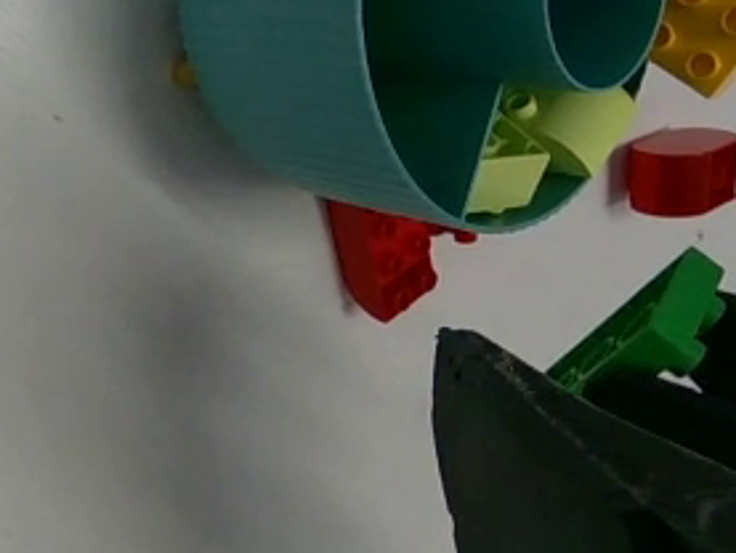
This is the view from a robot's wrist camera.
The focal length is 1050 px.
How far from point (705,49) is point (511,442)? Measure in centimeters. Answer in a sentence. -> The actual distance between point (511,442) and point (705,49) is close to 25.3 cm.
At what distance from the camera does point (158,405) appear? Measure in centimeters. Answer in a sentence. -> The distance between the lens and point (158,405) is 36.0 cm.
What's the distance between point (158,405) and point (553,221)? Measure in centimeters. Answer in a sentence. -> Point (158,405) and point (553,221) are 24.1 cm apart.
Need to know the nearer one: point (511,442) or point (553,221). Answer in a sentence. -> The nearer to the camera, of point (511,442) and point (553,221), is point (511,442).
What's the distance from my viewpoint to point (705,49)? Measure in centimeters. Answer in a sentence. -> The image puts point (705,49) at a depth of 33.8 cm.
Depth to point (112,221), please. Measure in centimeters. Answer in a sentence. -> As far as I can tell, point (112,221) is 33.0 cm from the camera.
